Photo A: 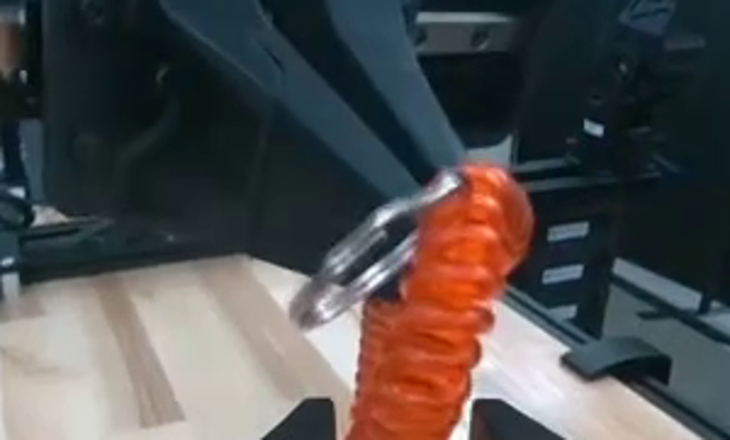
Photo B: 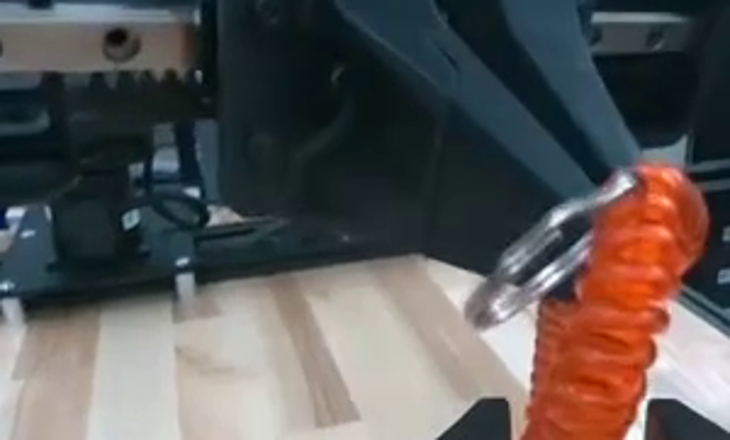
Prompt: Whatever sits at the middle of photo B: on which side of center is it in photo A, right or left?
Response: Left.

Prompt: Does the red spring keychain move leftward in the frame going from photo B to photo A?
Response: Yes.

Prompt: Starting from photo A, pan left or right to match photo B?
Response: Left.

